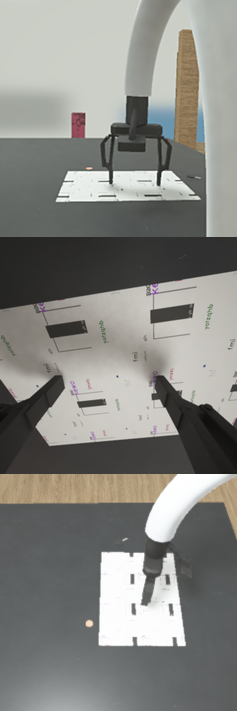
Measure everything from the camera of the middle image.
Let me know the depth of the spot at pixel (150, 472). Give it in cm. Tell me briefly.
Depth: 22 cm.
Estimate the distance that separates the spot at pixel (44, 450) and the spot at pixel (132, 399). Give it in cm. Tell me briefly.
Just about 19 cm.
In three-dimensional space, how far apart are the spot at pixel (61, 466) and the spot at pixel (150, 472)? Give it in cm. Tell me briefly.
It's about 18 cm.
